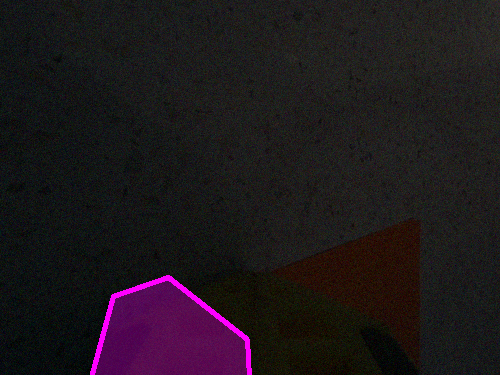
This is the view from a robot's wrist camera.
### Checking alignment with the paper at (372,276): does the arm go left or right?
right

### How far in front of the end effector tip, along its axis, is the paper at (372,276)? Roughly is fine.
about 3 centimeters

